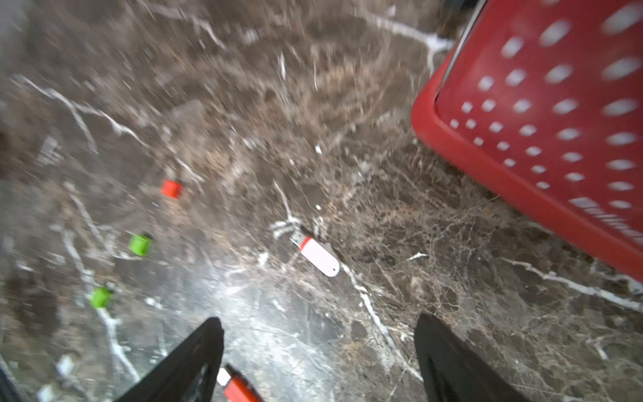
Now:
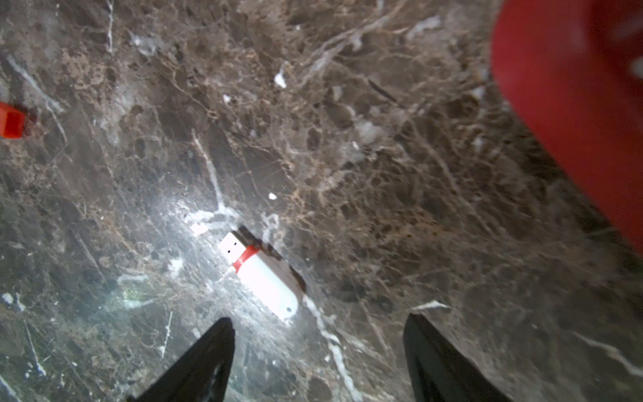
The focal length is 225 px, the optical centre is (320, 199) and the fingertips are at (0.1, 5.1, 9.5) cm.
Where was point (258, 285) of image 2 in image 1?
[315, 257]
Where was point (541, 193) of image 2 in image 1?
[459, 182]
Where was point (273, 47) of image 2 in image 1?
[313, 135]
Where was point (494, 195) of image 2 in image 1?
[435, 187]
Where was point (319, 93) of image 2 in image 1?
[338, 152]
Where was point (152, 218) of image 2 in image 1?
[250, 231]
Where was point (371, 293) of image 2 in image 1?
[381, 255]
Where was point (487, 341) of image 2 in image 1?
[455, 273]
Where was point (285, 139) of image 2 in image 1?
[323, 176]
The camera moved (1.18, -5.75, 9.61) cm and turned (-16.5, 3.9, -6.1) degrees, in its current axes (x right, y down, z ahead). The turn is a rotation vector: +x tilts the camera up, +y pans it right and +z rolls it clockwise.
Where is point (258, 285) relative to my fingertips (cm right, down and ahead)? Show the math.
In image 1: (315, 257)
Lens distortion: small
With the camera's turn undone = (315, 257) rotated by (16.5, -3.9, 6.1) degrees = (297, 190)
Disparity in y = 190 - 285 = -95 px
Pixels from centre = 190 - 199 = -9 px
Depth = (focal length × move down - pixels from centre × move ahead) / disparity = (225 × (-5.75) - (-9) × 9.61) / (-95) = (-1293.75 - (-86.49)) / (-95) = -1207.26 / (-95) = 12.7 cm
Right of the camera ≈ -3.5 cm
Down from the camera ≈ 4.5 cm
From the fingertips = (right, down, depth) - fingertips = (-3.5, 4.5, 12.7) - (0.1, 5.1, 9.5) = (-3.6, -0.6, 3.2) cm
Would closing now pinch that exact spot? no
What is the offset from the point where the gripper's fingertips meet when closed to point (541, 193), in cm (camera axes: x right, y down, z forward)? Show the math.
In image 1: (459, 182)
Lens distortion: small
With the camera's turn undone = (459, 182) rotated by (16.5, -3.9, 6.1) degrees = (450, 131)
Disparity in x = 450 - 541 = -91 px
Pixels from centre = 450 - 320 = 130 px
Depth = (focal length × move right - pixels from centre × move ahead) / disparity = (225 × 1.18 - 130 × 9.61) / (-91) = (265.5 - 1249.3) / (-91) = -983.8 / (-91) = 10.8 cm
Right of the camera = (x - centre x) × depth / focal length = (541 - 320) × 10.8 / 225 = 10.6 cm
Down from the camera = (y - centre y) × depth / focal length = (193 - 199) × 10.8 / 225 = -0.3 cm
From the fingertips = (right, down, depth) - fingertips = (10.6, -0.3, 10.8) - (0.1, 5.1, 9.5) = (10.5, -5.4, 1.3) cm
Would closing now pinch that exact spot? no
